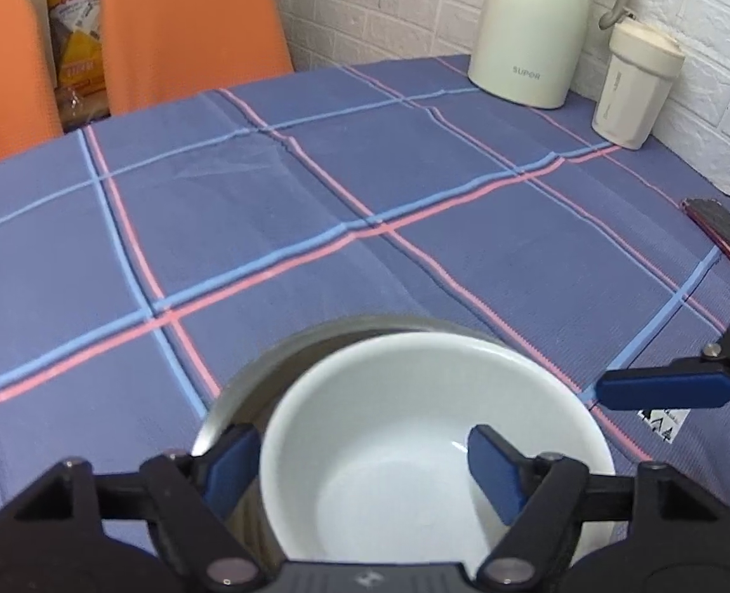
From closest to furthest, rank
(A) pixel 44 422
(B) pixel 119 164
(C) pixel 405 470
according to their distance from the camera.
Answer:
(C) pixel 405 470, (A) pixel 44 422, (B) pixel 119 164

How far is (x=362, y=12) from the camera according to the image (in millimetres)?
823

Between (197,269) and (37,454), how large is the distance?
13.5cm

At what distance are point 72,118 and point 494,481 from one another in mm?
1082

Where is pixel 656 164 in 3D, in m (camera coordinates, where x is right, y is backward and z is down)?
(0.328, -0.449, -0.154)

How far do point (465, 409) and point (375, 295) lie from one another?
122mm

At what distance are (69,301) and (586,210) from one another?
1.220ft

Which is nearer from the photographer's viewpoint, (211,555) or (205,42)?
(211,555)

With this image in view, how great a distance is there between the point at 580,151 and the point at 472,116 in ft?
0.38

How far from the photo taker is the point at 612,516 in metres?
0.08

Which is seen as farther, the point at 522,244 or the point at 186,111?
the point at 186,111

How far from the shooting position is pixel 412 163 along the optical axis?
36.3 centimetres

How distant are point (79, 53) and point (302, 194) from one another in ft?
3.17

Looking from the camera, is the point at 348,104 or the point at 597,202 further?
the point at 348,104

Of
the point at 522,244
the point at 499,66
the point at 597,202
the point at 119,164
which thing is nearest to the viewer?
the point at 522,244

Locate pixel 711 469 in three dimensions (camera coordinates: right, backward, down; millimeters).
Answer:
(185, -190, 90)

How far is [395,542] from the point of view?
0.13m

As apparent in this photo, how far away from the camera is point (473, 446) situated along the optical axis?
0.402 feet

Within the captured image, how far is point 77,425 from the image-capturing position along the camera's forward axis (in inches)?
7.04

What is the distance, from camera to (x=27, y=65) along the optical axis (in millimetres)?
546

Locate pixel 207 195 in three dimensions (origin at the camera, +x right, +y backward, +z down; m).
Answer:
(-0.108, -0.307, -0.070)

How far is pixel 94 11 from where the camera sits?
0.83 m

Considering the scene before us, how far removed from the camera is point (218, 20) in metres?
0.75
